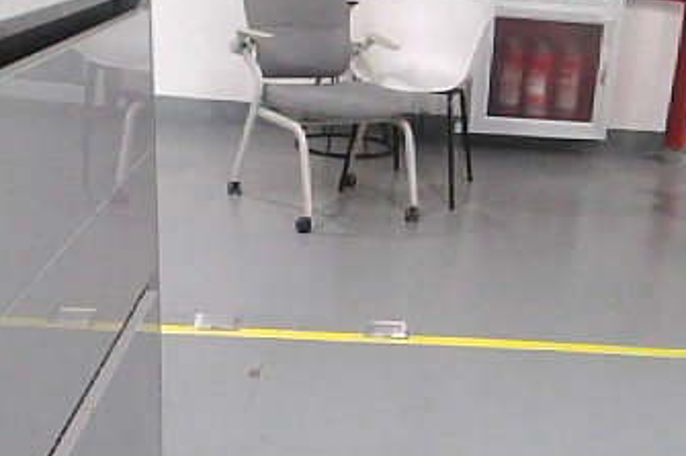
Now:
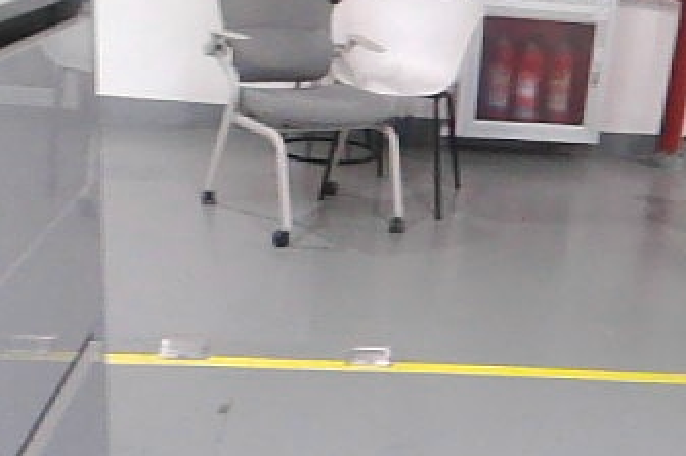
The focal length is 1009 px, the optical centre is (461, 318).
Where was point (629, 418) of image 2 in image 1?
[628, 386]
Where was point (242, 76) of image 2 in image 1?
[266, 73]
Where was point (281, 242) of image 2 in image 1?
[303, 228]
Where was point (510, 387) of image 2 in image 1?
[518, 359]
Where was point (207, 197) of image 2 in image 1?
[234, 187]
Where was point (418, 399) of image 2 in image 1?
[432, 368]
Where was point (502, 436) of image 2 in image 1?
[510, 400]
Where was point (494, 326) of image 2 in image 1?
[503, 305]
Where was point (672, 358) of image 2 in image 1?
[670, 335]
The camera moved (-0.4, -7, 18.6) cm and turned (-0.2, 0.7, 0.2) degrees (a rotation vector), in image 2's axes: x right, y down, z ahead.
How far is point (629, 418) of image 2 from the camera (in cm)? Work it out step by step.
Match in image 1: (628, 386)
Lens distortion: small
Without the rotation = (628, 386) rotated by (0.2, -0.7, -0.2) degrees = (616, 382)
Parallax in y = 382 - 418 = -36 px
Pixels from centre = 382 - 318 = 64 px
Depth = (focal length × move down - pixels from centre × move ahead) / parallax = (1009 × (-7) - 64 × 18.6) / (-36) = (-7063 - 1190.4) / (-36) = -8253.4 / (-36) = 229.3 cm
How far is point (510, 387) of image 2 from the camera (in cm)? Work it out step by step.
Match in image 1: (518, 359)
Lens distortion: small
Without the rotation = (518, 359) rotated by (0.2, -0.7, -0.2) degrees = (506, 355)
Parallax in y = 355 - 387 = -32 px
Pixels from centre = 355 - 318 = 37 px
Depth = (focal length × move down - pixels from centre × move ahead) / parallax = (1009 × (-7) - 37 × 18.6) / (-32) = (-7063 - 688.2) / (-32) = -7751.2 / (-32) = 242.2 cm
